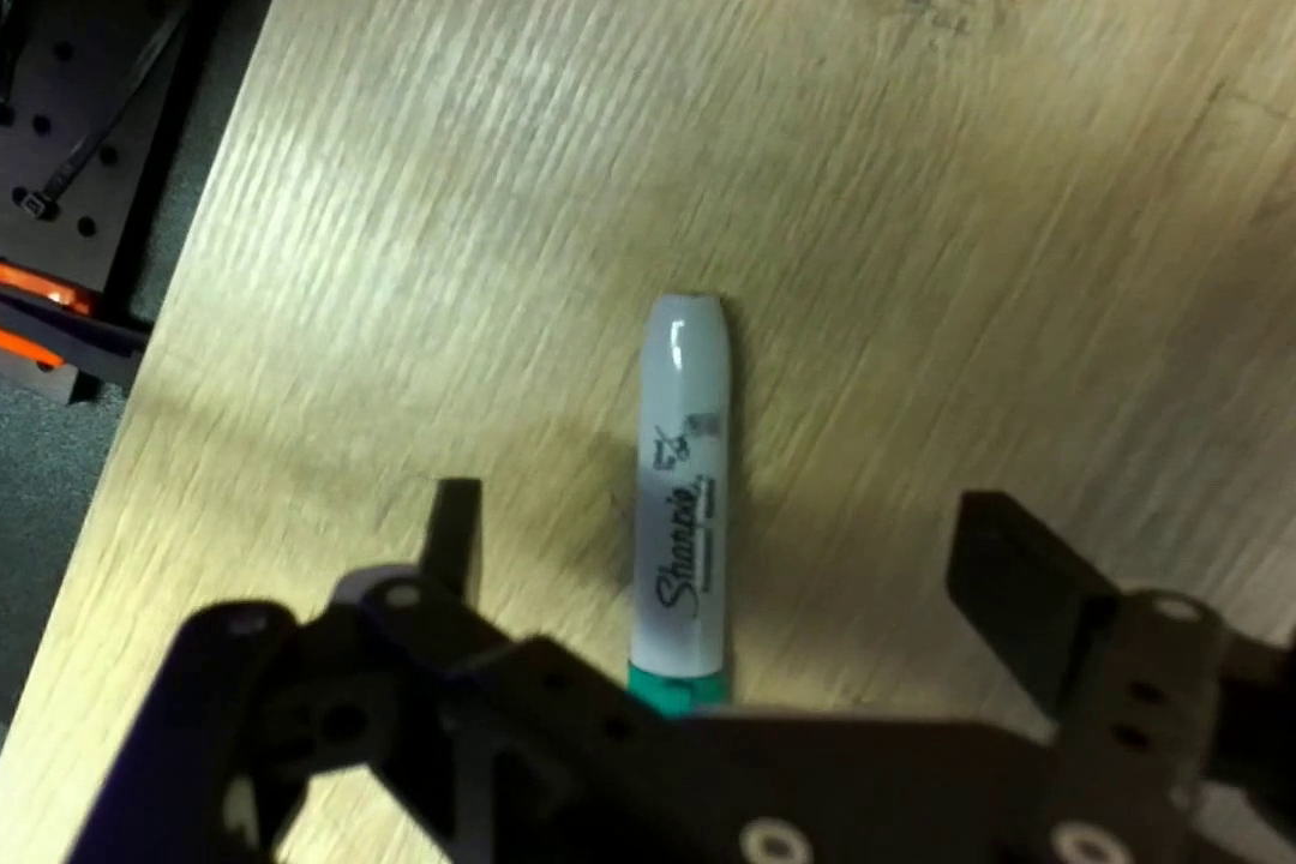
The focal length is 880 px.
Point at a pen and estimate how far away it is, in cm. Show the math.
Pixel: (685, 355)
Edges: (636, 504), (725, 505)
Size in pixels = √((725 − 636)² + (505 − 504)²) = 89 px
True size ≈ 2.0 cm
Distance from the camera = focal length × true size / size in pixels = 880 × 2.0 / 89 = 19.8 cm
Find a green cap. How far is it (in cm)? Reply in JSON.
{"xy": [675, 691], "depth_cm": 20.5}
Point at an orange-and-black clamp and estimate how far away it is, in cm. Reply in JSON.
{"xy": [29, 313], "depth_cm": 27.6}
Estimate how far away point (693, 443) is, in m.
0.20
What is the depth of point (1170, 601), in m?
0.12
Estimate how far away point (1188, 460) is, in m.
0.19
